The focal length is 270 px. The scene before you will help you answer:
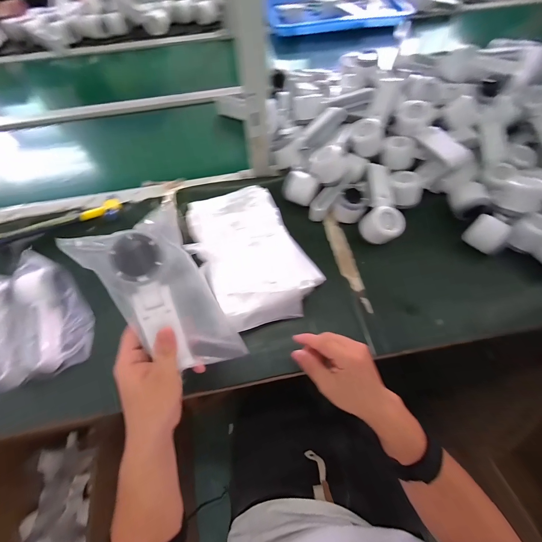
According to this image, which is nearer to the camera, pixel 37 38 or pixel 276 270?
pixel 276 270

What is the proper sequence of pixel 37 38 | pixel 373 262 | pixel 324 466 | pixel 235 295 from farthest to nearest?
pixel 37 38
pixel 373 262
pixel 324 466
pixel 235 295

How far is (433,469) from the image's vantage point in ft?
1.055

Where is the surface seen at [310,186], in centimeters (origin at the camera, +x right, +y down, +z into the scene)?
(7.6, -16.3, 53.0)

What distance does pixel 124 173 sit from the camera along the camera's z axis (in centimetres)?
209.5

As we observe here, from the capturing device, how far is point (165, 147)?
6.714ft

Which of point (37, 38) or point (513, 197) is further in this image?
point (37, 38)

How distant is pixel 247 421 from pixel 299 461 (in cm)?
11.8

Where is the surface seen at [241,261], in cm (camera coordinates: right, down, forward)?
(-4.9, -1.6, 45.1)

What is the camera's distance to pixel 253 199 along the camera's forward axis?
0.499 m

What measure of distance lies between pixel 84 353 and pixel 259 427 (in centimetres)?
34.2

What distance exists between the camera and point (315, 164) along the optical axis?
52.2 cm

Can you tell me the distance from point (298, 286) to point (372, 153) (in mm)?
335

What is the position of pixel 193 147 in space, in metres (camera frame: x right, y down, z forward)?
(-0.589, -0.936, 2.062)

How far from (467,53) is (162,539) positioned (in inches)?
39.38

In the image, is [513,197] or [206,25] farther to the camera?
[206,25]

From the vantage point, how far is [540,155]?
548mm

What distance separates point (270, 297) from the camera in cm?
43.2

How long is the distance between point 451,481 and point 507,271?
0.378 meters

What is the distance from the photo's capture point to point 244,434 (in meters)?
0.529

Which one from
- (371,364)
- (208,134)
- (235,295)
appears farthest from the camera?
(208,134)

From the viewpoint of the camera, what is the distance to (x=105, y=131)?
73.63 inches

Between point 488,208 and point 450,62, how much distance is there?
1.280 ft
